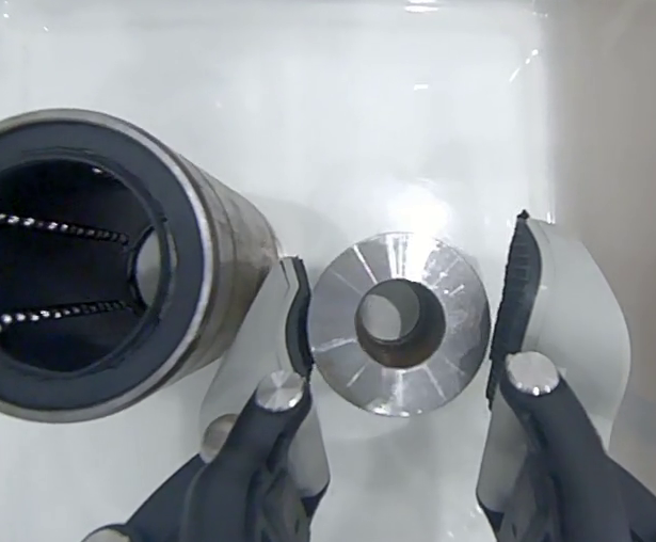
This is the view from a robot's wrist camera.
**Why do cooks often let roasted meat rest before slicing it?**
Resting helps the meat hold on to more of its juices when it is cut.

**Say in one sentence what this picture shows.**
A gripper's two open fingers are on either side of a round metal part with a hole in it, next to a larger hollow cylinder.

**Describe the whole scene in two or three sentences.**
Two gripper fingers with dark pads reach in from the bottom, with a shiny silver ring-shaped part between them. To the left lies a larger metal cylinder with a black ring at its end and rows of small shiny balls inside. Everything is on a glossy white surface that reflects the light.

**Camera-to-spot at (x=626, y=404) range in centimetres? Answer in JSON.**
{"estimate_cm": 12.0}

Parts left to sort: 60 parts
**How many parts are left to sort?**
There are 60 parts left to sort.

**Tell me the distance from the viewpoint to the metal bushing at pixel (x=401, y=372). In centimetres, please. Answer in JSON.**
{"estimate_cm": 10.2}

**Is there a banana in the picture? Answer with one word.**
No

